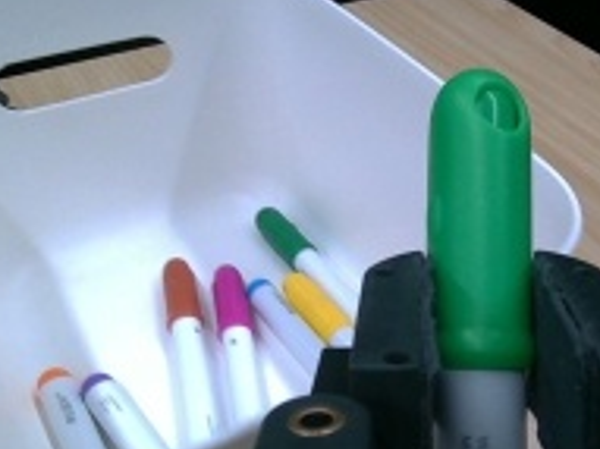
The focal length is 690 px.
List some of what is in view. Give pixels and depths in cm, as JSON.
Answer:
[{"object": "green-capped marker", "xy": [479, 246], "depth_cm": 9.7}]

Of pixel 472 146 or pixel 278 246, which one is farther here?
pixel 278 246

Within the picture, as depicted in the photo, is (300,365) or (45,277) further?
(45,277)

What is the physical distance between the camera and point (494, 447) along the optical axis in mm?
89

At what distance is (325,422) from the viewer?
0.069 meters

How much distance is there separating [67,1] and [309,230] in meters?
0.160

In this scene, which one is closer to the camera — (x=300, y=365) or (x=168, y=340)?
(x=300, y=365)

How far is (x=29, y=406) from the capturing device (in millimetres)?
314

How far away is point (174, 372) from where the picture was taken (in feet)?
1.073

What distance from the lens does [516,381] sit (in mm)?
92

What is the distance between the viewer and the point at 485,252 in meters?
0.096

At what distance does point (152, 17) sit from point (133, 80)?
0.201m

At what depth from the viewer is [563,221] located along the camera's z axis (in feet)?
0.645

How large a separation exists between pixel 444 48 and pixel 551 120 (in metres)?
0.132

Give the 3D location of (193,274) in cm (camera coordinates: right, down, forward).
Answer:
(-5.2, 2.6, 36.3)

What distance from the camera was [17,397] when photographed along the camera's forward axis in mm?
315

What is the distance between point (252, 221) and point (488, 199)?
311mm

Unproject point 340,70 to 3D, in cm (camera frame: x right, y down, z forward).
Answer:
(2.0, -6.9, 31.4)
